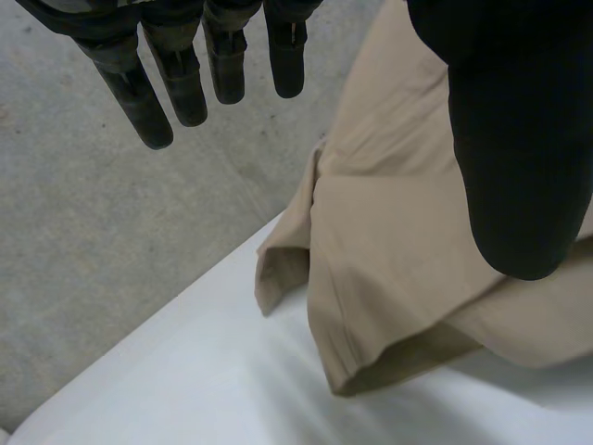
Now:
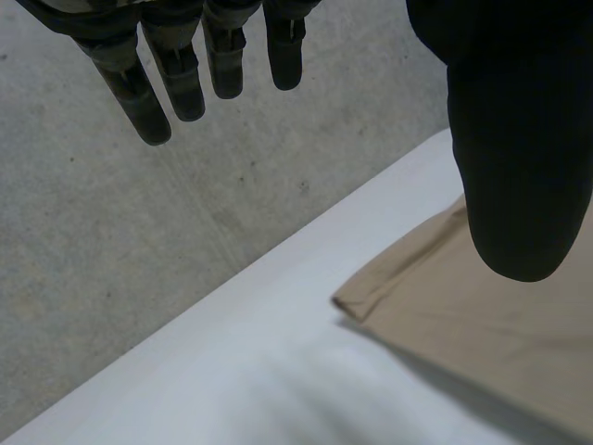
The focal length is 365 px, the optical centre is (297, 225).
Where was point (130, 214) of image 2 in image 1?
[161, 174]
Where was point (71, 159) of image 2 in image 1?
[103, 126]
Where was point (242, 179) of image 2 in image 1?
[263, 133]
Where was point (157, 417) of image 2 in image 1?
[205, 351]
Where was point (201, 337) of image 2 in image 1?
[237, 283]
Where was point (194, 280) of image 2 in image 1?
[225, 232]
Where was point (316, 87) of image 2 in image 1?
[331, 32]
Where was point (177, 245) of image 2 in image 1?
[207, 200]
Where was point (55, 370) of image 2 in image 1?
[113, 316]
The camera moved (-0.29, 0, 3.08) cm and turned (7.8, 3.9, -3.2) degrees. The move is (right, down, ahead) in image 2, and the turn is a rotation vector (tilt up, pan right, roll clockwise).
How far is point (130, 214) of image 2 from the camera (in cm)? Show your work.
Match in image 1: (161, 174)
Lens distortion: small
With the camera's turn undone = (161, 174) rotated by (-7.8, -3.9, 3.2) degrees = (135, 215)
Shift in x = 135 - 130 = 5 px, too small to triangulate
Estimated depth ≈ 61.3 cm
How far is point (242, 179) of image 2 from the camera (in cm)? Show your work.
Match in image 1: (263, 133)
Lens distortion: small
With the camera's turn undone = (263, 133) rotated by (-7.8, -3.9, 3.2) degrees = (243, 181)
Shift in y = 181 - 179 = 2 px, too small to triangulate
Estimated depth ≈ 70.5 cm
